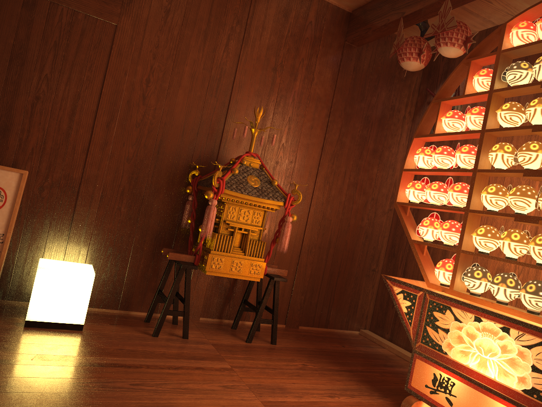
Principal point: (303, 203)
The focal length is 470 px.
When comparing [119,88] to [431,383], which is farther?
[119,88]

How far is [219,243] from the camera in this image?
284cm

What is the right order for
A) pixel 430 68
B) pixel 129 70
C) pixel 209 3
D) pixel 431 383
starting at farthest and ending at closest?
1. pixel 430 68
2. pixel 209 3
3. pixel 129 70
4. pixel 431 383

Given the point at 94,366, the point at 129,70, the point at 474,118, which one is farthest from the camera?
the point at 129,70

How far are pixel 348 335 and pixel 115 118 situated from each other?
239 cm

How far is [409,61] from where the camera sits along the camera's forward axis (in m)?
2.82

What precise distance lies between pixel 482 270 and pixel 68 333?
7.18 ft

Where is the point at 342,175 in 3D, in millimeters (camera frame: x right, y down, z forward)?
(310, -224, 3772)

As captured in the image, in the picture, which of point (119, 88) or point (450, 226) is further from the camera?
point (119, 88)

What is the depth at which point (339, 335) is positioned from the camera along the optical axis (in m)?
3.74

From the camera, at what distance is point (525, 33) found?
243cm

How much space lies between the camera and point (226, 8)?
3.24 meters

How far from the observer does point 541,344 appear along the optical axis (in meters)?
1.88

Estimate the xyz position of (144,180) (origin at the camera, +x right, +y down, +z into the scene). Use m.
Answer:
(-1.05, -0.15, 3.07)

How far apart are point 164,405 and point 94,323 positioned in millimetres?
1089

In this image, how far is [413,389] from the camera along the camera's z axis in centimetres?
243

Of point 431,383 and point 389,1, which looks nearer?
point 431,383

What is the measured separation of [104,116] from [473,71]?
2263mm

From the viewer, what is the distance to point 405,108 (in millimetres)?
4020

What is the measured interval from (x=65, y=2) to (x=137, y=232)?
1.45 m

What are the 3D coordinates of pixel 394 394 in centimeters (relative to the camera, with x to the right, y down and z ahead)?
(50, 106, 261)

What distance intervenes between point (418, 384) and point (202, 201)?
1.81 metres

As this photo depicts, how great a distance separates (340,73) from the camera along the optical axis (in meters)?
3.69
